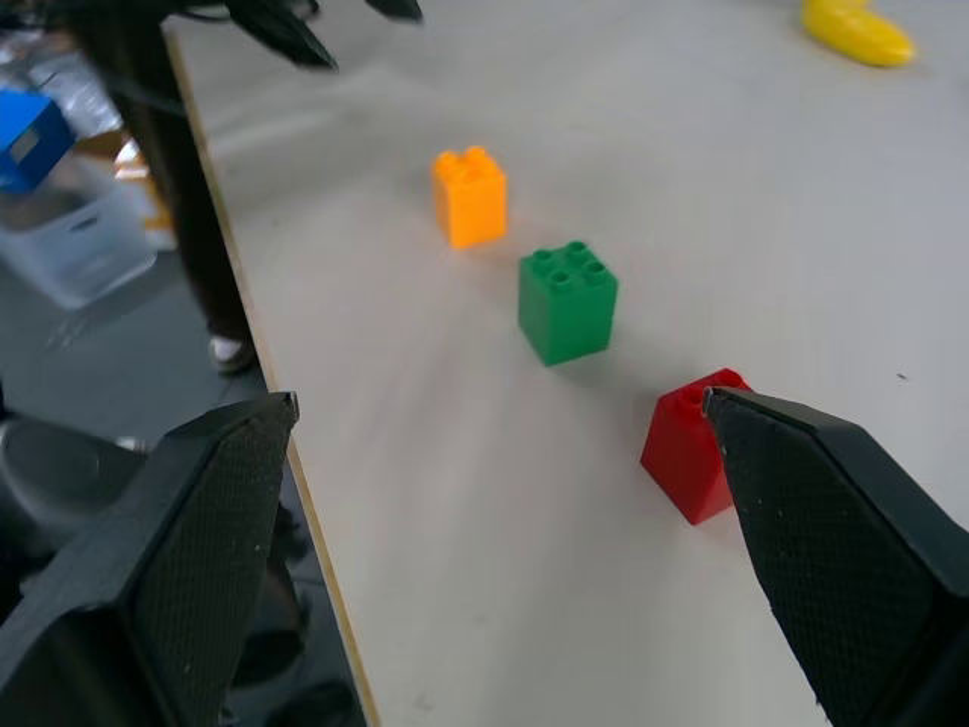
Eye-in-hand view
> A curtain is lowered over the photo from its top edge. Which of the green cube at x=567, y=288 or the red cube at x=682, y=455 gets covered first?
the green cube
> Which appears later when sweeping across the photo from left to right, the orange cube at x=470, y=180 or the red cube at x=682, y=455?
the red cube
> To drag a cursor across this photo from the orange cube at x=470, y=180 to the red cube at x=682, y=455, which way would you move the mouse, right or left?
right
